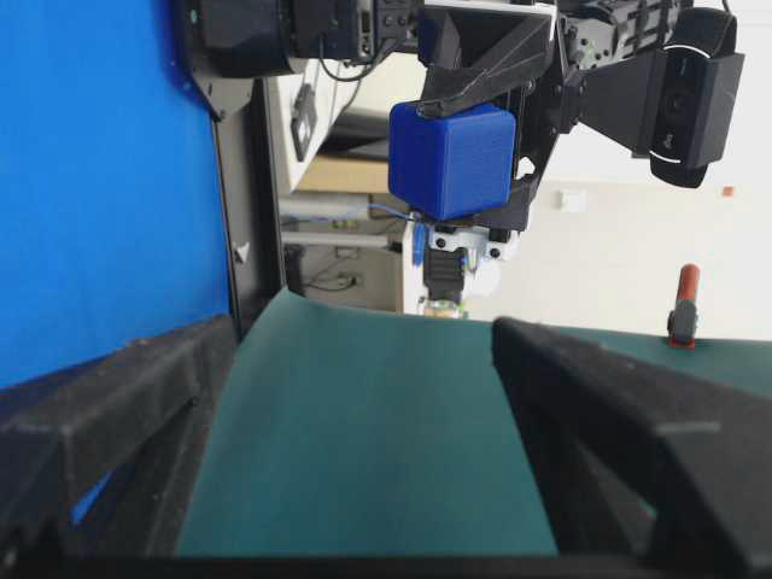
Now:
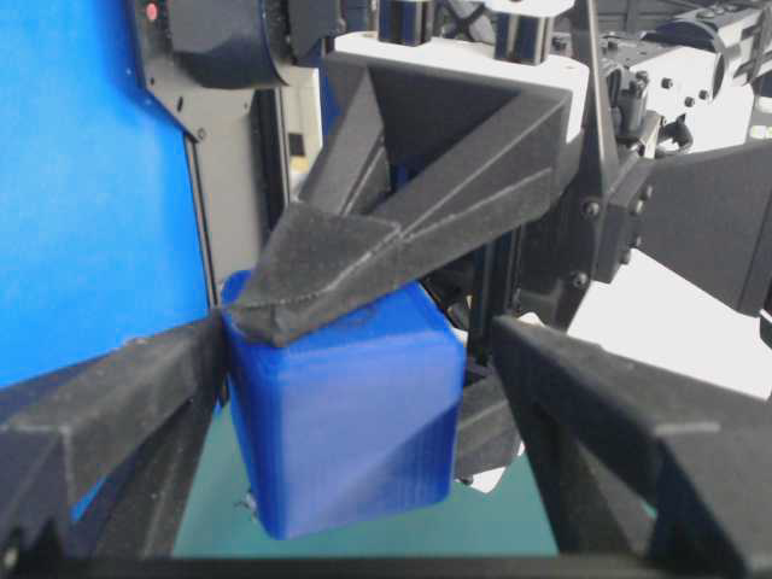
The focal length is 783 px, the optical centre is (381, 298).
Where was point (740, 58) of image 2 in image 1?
[627, 33]
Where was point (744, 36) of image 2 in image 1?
[629, 18]
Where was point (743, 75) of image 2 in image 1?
[631, 45]
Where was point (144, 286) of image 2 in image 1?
[185, 236]
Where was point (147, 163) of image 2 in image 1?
[186, 136]
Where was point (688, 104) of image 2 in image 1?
[597, 57]
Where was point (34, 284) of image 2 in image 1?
[120, 222]
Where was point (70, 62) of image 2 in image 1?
[140, 52]
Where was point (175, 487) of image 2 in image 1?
on the gripper
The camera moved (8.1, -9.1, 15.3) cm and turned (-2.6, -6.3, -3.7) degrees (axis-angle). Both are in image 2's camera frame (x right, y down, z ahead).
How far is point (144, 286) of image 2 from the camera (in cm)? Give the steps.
Same point in image 1: (185, 236)
Lens distortion: small
Corrected for the turn = (185, 236) rotated by (2.6, 6.3, 3.7) degrees = (279, 192)
Shift in x = 279 - 144 = 135 px
Pixels from centre = 279 - 381 = -102 px
Depth = (focal length × move right - pixels from centre × move ahead) / shift = (783 × 8.1 - (-102) × 15.3) / 135 = (6342.3 - (-1560.6)) / 135 = 7902.9 / 135 = 58.5 cm
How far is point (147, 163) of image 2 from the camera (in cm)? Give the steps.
Same point in image 1: (186, 136)
Lens distortion: small
Corrected for the turn = (186, 136) rotated by (2.6, 6.3, 3.7) degrees = (286, 93)
Shift in x = 286 - 147 = 139 px
Pixels from centre = 286 - 381 = -95 px
Depth = (focal length × move right - pixels from centre × move ahead) / shift = (783 × 8.1 - (-95) × 15.3) / 139 = (6342.3 - (-1453.5)) / 139 = 7795.8 / 139 = 56.1 cm
